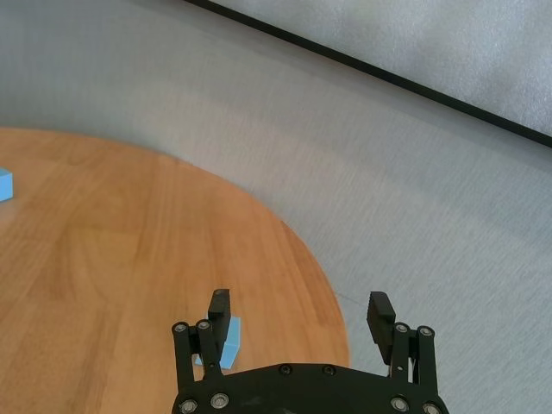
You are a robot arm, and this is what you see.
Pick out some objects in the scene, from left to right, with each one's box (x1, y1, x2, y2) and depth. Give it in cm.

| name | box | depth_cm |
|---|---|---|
| blue block | [0, 167, 13, 202] | 35.4 |
| blue block | [195, 317, 241, 369] | 27.2 |

